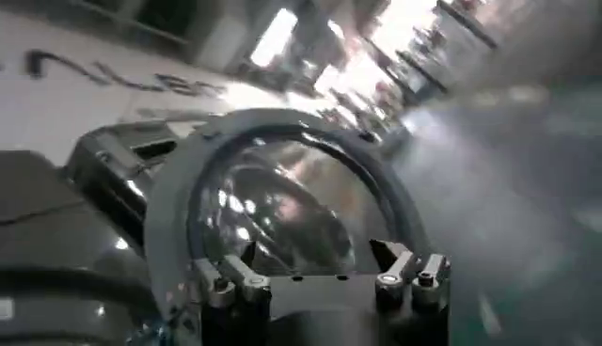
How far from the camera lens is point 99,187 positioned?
58.8 centimetres

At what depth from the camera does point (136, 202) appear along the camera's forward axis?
0.582m

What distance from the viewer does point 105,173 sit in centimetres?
59.9

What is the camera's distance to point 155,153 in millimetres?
698

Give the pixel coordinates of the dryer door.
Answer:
[180, 216]
